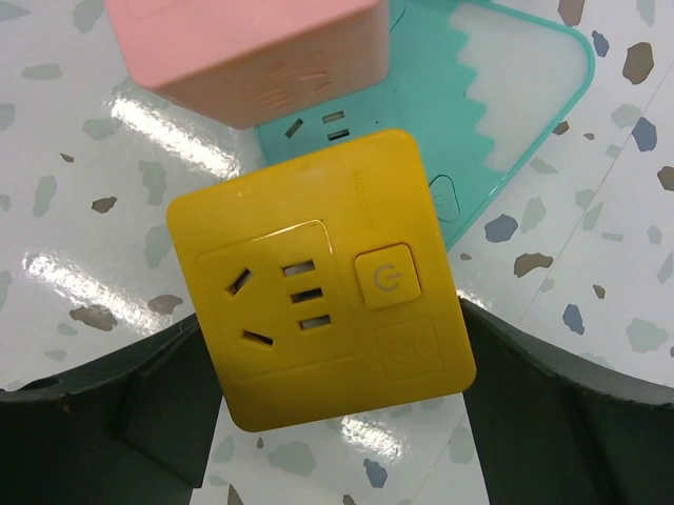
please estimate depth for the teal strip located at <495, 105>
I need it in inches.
5.4in.
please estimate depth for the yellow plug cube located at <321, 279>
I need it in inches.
3.5in.
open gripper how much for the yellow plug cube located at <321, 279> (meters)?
0.057m.
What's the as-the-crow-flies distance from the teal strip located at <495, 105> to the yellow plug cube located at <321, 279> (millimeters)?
91mm.
